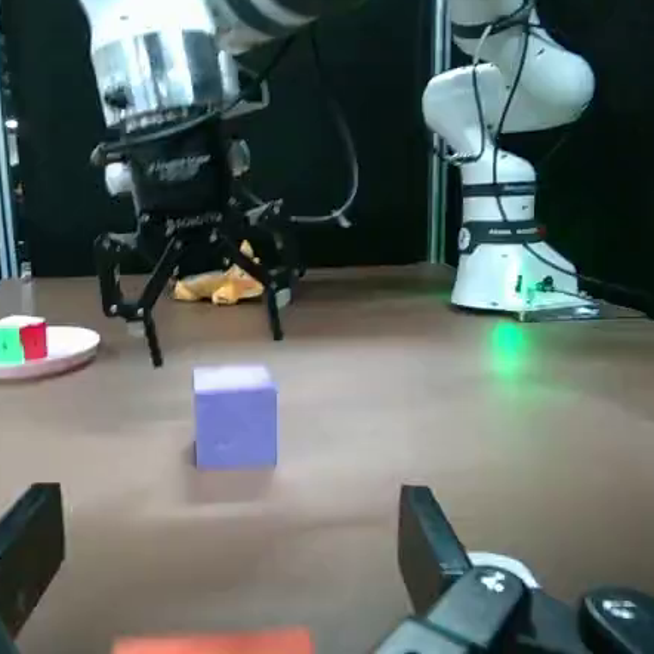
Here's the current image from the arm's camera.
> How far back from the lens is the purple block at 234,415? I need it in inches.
16.3 inches.
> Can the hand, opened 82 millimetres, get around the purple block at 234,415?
yes
